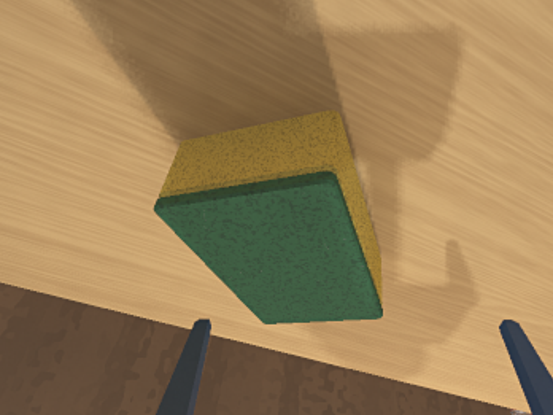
Depth to the sponge located at (278, 218), please. Round it. 15 centimetres
Depth to the surface at (127, 73), please. Round it. 16 centimetres
Depth to the surface at (312, 339), please. Round it. 35 centimetres
Depth to the surface at (224, 218), please. Round it. 15 centimetres
